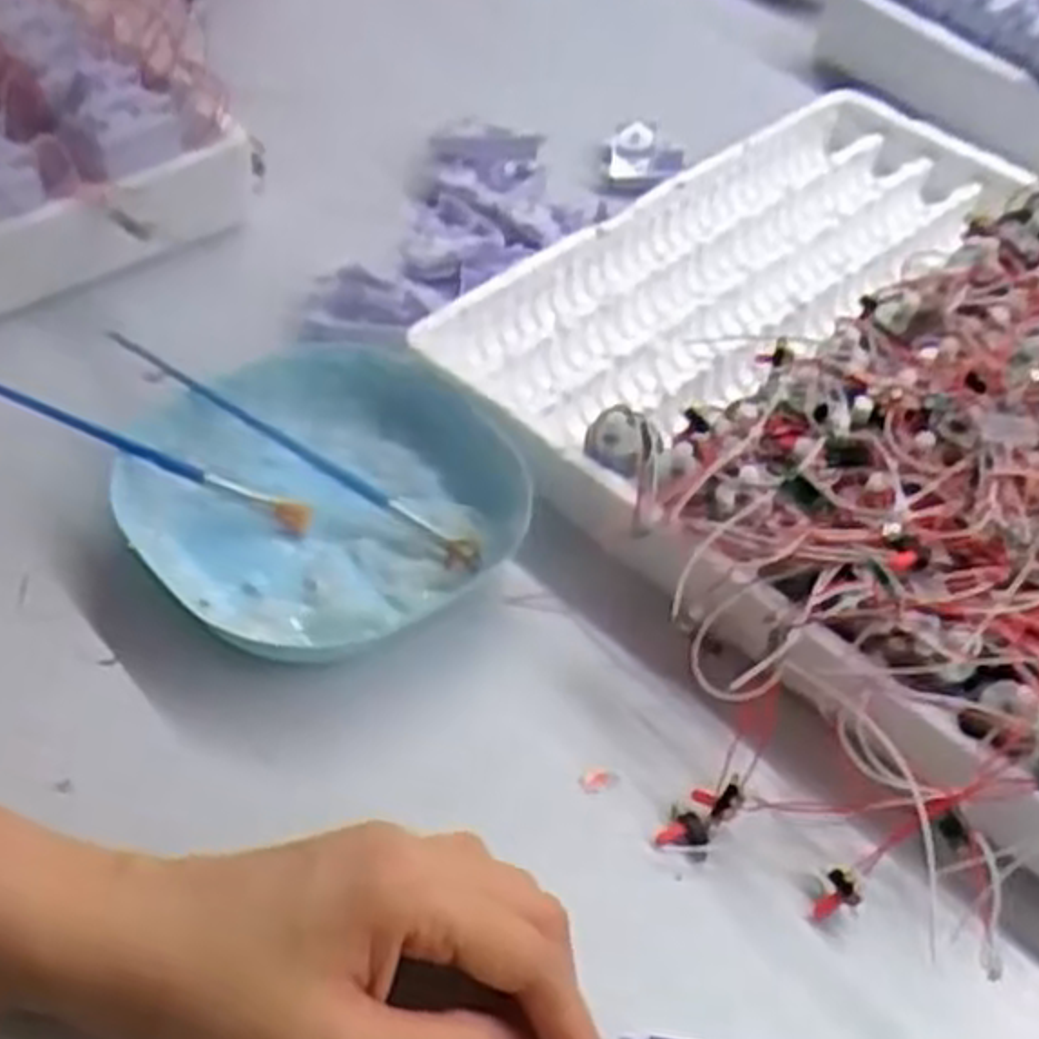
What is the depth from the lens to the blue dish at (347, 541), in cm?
46.6
